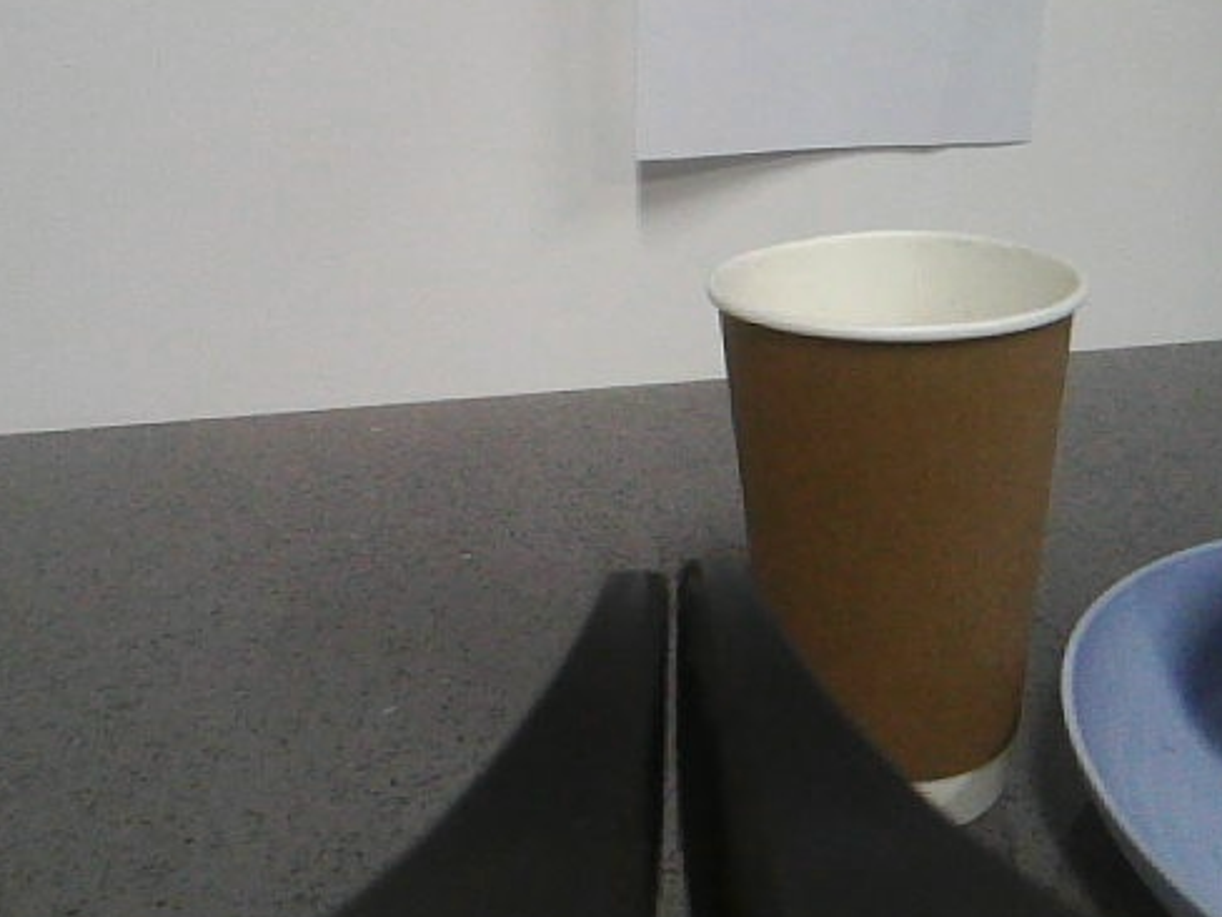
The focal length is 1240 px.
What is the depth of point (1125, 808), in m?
0.273
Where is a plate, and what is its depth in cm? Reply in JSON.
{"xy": [1145, 740], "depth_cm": 29.8}
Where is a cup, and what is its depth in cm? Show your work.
Position in the image: (900, 517)
Endpoints: (741, 496), (1043, 541)
Size in pixels = sqrt((1043 - 741)^2 + (541 - 496)^2) = 305 px
True size: about 6.9 cm
Distance = focal length * true size / size in pixels = 1240 * 6.9 / 305 = 28.1 cm
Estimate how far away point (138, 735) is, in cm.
34.5
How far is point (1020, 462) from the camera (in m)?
0.266
